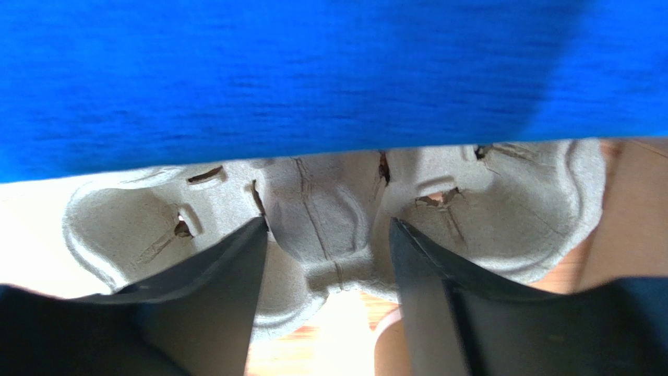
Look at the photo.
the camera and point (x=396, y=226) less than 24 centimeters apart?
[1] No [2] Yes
[2]
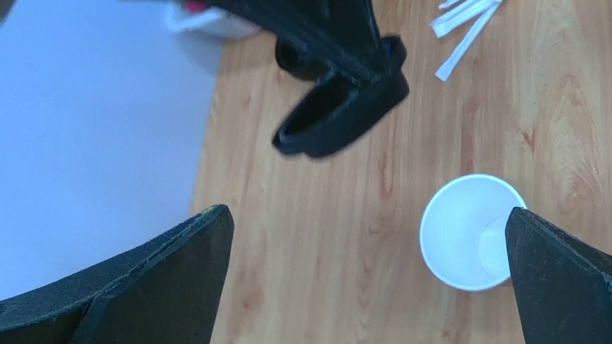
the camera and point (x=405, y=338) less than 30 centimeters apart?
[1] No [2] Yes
[1]
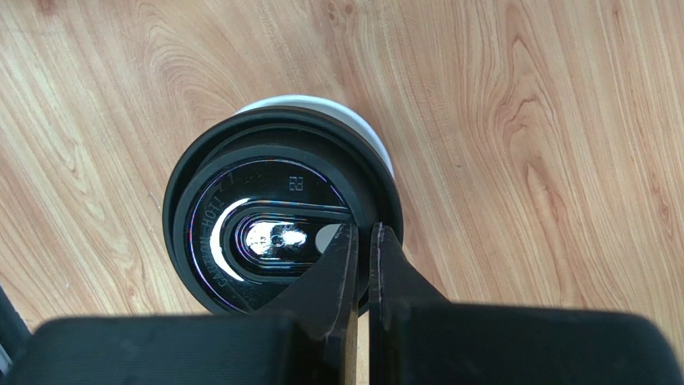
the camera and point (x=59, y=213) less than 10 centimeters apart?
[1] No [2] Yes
[1]
